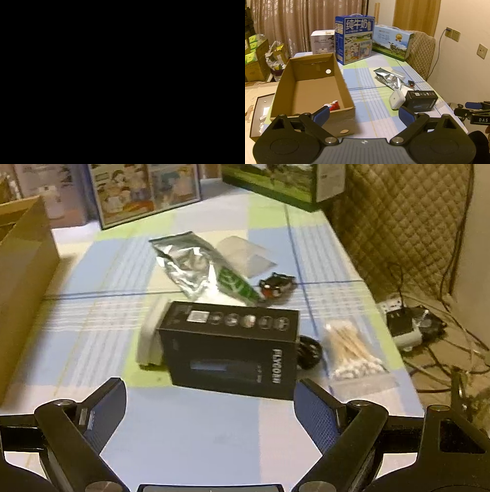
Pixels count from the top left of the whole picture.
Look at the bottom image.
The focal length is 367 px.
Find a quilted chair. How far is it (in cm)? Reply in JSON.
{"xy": [405, 179], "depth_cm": 77.9}
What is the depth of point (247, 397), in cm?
35.5
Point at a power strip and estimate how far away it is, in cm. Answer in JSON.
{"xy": [405, 326], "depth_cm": 74.8}
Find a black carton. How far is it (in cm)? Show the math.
Position in the image: (230, 346)
Endpoints: (160, 343), (297, 356)
Span in the image = √((297 − 160)² + (356 − 343)²) = 138 px
Physical span ≈ 12.7 cm
Distance from the camera = focal length × physical span / span in the image = 367 × 12.7 / 138 = 33.8 cm
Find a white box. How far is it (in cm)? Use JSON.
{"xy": [50, 169], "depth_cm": 65.5}
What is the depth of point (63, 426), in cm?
7.9
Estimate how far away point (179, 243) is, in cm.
53.7
